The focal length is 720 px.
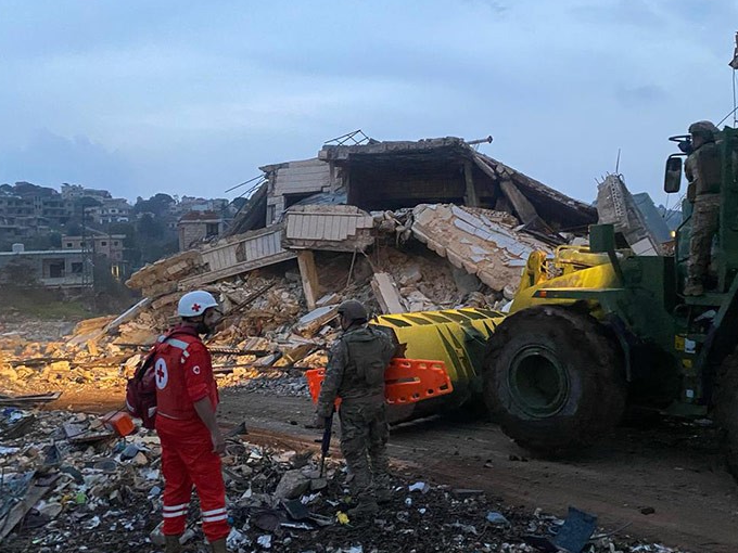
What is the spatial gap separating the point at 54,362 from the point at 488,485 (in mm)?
11766

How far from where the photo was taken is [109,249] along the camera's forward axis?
194 feet

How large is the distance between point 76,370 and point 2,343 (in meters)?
6.03

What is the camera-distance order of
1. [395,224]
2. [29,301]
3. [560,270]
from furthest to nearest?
[29,301] > [395,224] > [560,270]

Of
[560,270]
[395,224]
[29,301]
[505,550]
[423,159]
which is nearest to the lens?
[505,550]

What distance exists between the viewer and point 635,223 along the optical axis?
1542 cm

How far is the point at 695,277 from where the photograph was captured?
583cm

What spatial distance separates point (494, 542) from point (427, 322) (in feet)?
11.9

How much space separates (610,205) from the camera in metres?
16.0

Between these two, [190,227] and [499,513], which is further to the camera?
[190,227]

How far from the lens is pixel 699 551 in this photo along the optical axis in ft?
15.0

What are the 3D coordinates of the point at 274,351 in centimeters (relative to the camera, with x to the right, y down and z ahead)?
(-184, 147, 1419)

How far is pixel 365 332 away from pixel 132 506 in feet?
7.58

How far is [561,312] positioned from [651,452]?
169 cm

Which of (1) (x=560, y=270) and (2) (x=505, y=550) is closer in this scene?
(2) (x=505, y=550)

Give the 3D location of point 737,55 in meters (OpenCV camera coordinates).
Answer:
(13.12, -7.87, 25.05)

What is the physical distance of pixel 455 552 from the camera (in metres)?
4.64

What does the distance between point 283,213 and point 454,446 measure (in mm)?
13224

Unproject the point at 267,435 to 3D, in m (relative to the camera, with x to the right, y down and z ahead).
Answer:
(-1.16, 1.82, 8.37)

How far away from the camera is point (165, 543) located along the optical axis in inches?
192

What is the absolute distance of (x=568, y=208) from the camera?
1813cm

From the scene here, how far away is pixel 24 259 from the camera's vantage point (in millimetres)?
42670

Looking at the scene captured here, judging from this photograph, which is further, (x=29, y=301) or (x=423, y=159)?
(x=29, y=301)
